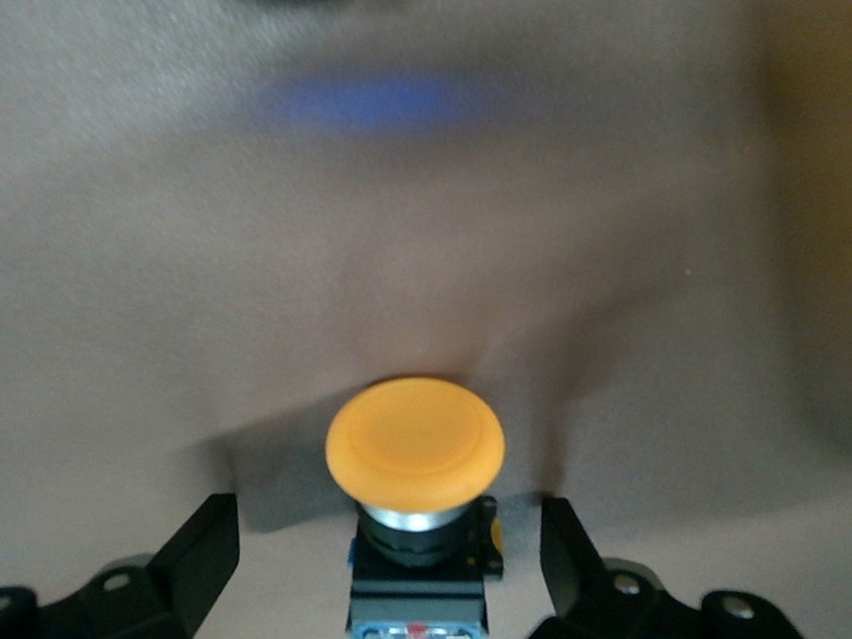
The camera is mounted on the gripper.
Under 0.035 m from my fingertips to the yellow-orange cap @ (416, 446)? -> nope
